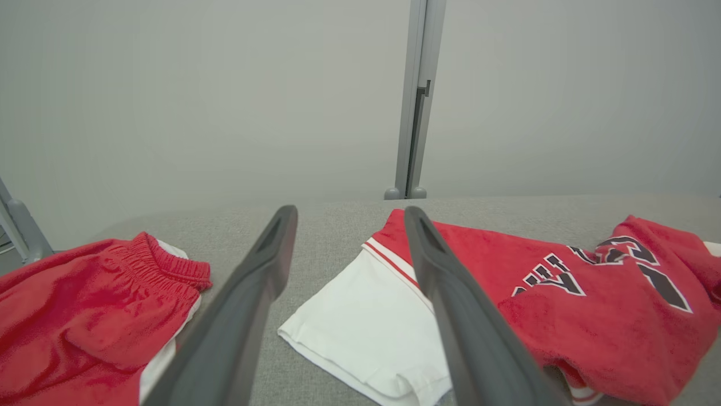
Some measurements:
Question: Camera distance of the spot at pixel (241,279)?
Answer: about 3 in

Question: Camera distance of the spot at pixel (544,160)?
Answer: about 28 in

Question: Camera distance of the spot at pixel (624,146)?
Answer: about 27 in

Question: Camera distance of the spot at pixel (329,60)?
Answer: about 22 in

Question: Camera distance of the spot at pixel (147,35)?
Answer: about 20 in

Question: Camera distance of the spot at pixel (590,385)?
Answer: about 6 in

